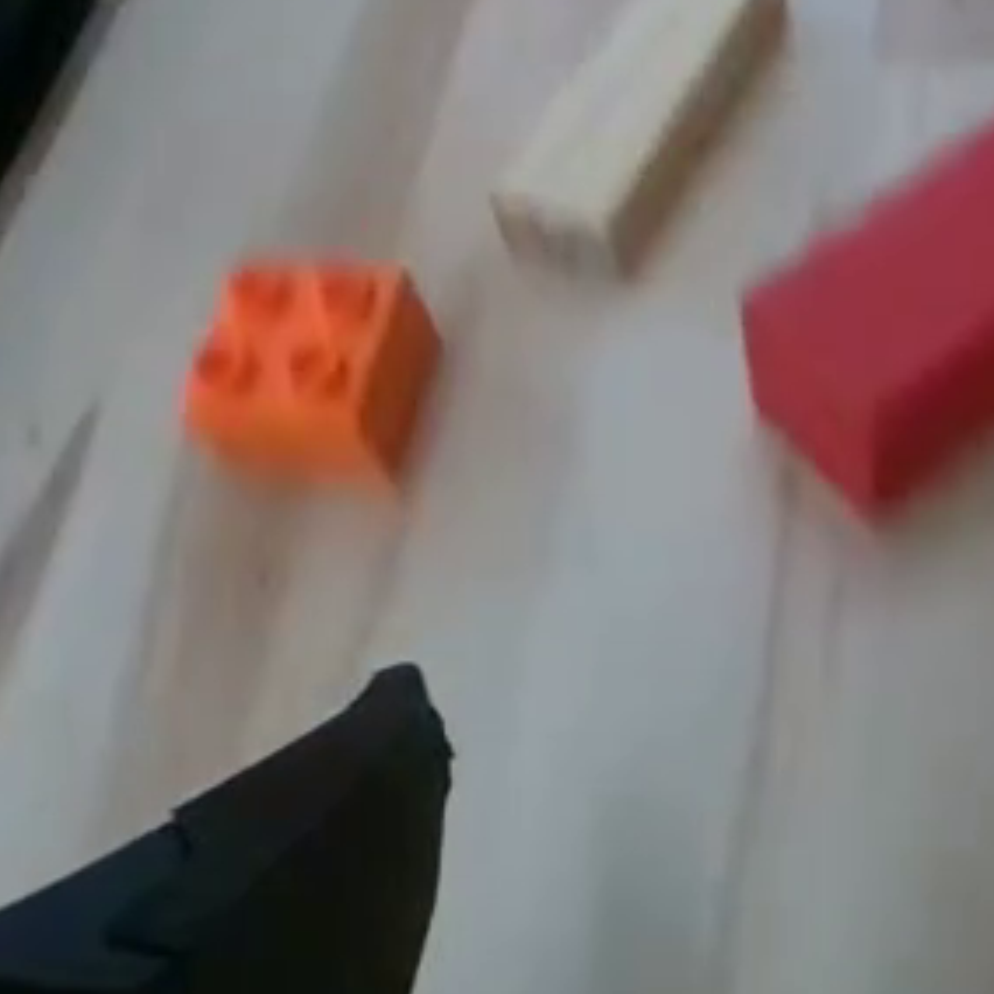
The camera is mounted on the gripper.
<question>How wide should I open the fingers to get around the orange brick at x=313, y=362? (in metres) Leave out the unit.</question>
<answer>0.039</answer>
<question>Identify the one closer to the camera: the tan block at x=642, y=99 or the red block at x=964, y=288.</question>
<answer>red block</answer>
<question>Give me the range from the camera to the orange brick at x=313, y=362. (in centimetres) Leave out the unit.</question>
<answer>18.1</answer>
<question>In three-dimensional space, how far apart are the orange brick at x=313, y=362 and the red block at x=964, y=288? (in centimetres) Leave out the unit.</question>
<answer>10.0</answer>
